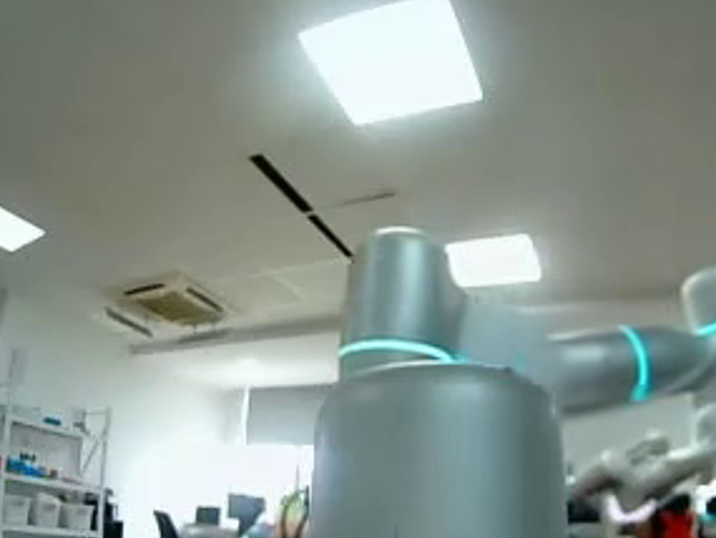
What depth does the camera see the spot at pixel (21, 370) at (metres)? 4.215
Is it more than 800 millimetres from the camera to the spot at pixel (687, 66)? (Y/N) Y.
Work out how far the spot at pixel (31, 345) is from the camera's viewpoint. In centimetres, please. 438.6
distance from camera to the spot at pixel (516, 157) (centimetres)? 257.0
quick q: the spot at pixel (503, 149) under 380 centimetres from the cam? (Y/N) Y.
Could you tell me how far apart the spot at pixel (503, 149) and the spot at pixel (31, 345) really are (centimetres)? 443.9
